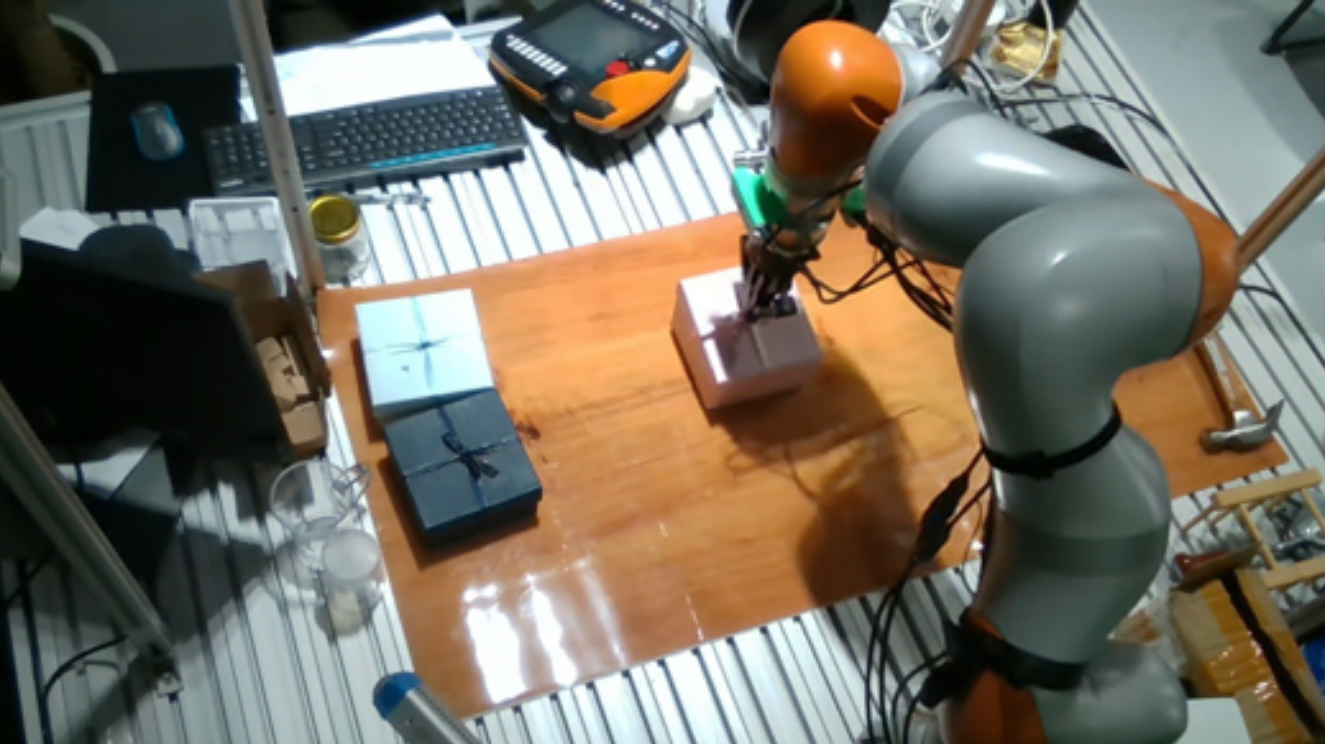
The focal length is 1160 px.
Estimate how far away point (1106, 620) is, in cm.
92.5
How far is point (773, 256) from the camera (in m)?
1.340
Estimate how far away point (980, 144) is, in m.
0.955
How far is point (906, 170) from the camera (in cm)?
98.2
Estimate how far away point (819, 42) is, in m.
1.100
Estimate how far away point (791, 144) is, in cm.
116.9
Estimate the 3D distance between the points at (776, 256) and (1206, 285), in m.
0.571
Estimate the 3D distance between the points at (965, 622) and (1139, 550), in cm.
15.7
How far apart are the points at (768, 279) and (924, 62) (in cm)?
32.7
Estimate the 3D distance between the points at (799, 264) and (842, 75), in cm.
29.5
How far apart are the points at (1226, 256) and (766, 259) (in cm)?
58.3
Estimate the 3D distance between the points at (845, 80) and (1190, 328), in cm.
41.0
